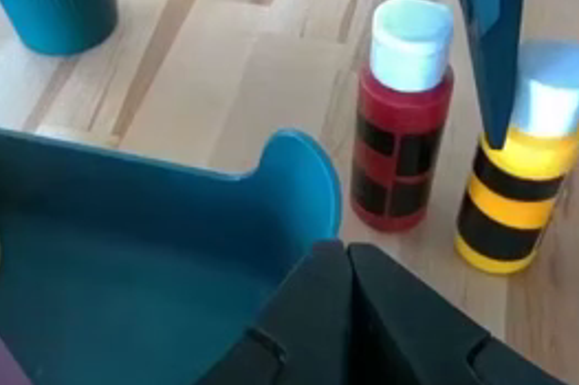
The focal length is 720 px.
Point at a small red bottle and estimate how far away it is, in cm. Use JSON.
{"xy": [406, 78], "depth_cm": 24.0}
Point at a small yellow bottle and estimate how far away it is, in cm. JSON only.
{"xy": [520, 172], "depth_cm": 23.9}
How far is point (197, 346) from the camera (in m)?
0.265
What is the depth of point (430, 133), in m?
0.256
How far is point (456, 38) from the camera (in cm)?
38.3
